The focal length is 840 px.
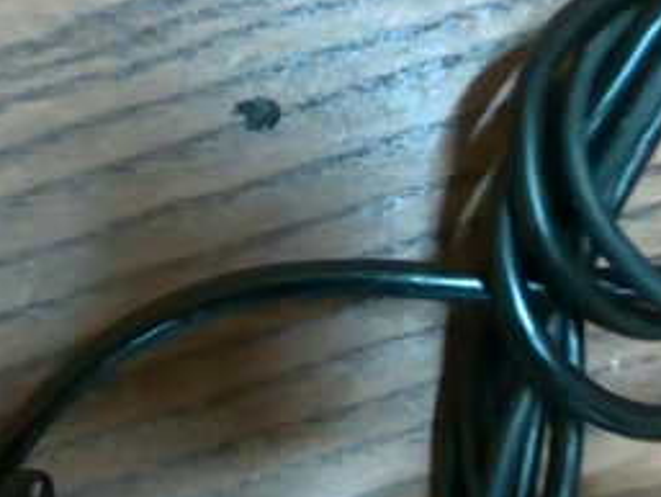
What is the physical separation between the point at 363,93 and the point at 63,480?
7.0 cm

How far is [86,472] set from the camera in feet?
0.405

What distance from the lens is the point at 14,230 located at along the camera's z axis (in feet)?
0.399

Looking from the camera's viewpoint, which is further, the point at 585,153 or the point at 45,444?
the point at 45,444

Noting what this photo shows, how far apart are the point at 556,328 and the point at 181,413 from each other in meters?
0.055

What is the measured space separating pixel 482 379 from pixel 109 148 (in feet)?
0.207

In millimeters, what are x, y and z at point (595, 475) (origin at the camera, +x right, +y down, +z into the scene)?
(42, 36, 129)

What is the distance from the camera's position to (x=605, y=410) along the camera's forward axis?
10.7 centimetres

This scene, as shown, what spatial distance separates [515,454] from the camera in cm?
11.1

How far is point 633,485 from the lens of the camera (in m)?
0.130

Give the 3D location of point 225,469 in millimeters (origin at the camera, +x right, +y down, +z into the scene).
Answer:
(-15, 32, 125)

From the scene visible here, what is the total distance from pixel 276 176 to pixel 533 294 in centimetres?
4.2

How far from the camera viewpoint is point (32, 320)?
0.122 meters

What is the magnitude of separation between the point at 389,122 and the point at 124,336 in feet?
0.162

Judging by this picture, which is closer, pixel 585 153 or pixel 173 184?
pixel 585 153

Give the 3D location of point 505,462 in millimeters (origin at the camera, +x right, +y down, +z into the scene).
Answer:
(24, 29, 112)

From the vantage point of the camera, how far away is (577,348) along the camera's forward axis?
0.113 m

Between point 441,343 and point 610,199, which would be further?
point 441,343

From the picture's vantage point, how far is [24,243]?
12.2 centimetres

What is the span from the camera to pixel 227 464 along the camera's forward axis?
0.125m
